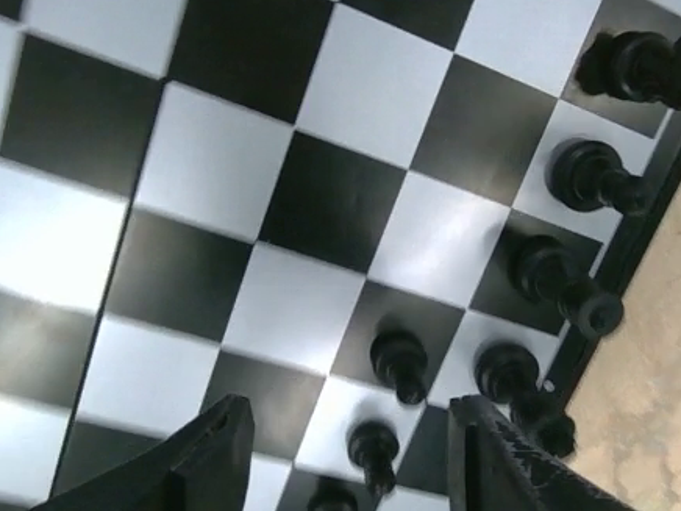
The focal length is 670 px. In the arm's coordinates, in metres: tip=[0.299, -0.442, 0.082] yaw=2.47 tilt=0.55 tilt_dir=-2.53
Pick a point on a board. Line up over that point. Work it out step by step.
Board: at (206, 164)
Going straight down, the gripper lands at: (339, 335)
Gap right in the image ≈ -0.033 m
Gap up in the image ≈ 0.049 m
Image right, in the arm's axes = (cos(yaw), sin(yaw)) = (cos(2.47), sin(2.47)) = (-0.783, 0.622)
Image up, in the arm's axes = (-sin(yaw), cos(yaw)) = (-0.622, -0.783)
Move = gap right × image right + gap up × image up = -0.033 × (-0.783, 0.622) + 0.049 × (-0.622, -0.783) = (-0.005, -0.059) m
New position = tip + move = (0.299, -0.442) + (-0.005, -0.059) = (0.294, -0.501) m
Distance to move = √((-0.005)² + (-0.059)²) = 0.059 m
Already lined up (within 0.02 m)? 0.059 ≥ 0.02, so no
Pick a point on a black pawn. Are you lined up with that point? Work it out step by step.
Black pawn: at (374, 453)
Going straight down, the gripper lands at: (339, 335)
Gap right in the image ≈ 0.009 m
Gap up in the image ≈ -0.037 m
Image right, in the arm's axes = (cos(yaw), sin(yaw)) = (cos(2.47), sin(2.47)) = (-0.783, 0.622)
Image up, in the arm's axes = (-sin(yaw), cos(yaw)) = (-0.622, -0.783)
Move = gap right × image right + gap up × image up = 0.009 × (-0.783, 0.622) + (-0.037) × (-0.622, -0.783) = (0.016, 0.035) m
New position = tip + move = (0.299, -0.442) + (0.016, 0.035) = (0.315, -0.407) m
Distance to move = √(0.016² + 0.035²) = 0.038 m
Lined up (within 0.02 m)? 0.038 ≥ 0.02, so no
